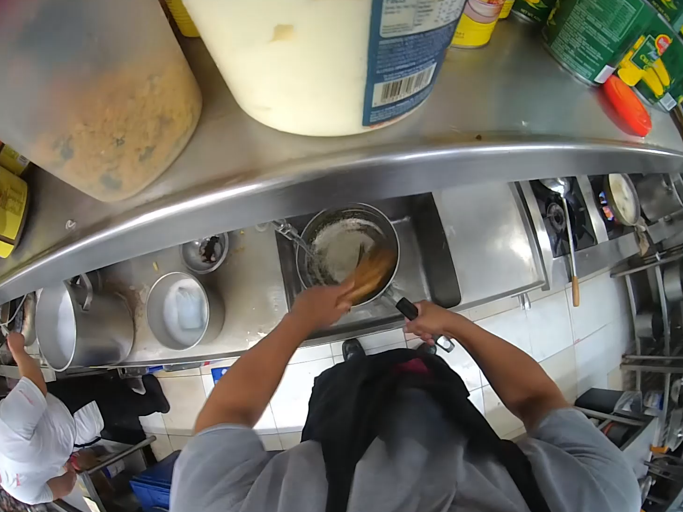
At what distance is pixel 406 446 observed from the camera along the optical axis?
26.0 cm

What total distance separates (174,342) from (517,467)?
0.758 meters

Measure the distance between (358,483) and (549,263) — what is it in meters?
0.897

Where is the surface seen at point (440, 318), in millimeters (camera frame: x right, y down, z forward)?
(199, 126, 549)

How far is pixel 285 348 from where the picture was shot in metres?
0.494

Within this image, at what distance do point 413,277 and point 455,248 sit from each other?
10.58 inches

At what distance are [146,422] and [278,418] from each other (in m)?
0.867

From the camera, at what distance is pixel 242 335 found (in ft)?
2.311

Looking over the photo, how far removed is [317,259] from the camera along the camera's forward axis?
2.632ft

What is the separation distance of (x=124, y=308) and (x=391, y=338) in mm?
1182

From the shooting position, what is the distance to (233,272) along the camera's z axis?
0.728 metres

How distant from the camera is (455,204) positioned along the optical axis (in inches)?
29.74

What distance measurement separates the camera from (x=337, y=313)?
59.2 centimetres

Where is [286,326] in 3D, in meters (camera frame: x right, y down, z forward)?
(-0.103, 0.133, 0.523)

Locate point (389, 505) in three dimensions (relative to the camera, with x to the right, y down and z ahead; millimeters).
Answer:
(41, 210, 173)

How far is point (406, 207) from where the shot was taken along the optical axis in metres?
0.964

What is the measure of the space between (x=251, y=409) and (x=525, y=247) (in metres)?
0.805

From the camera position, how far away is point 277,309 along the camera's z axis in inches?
28.34
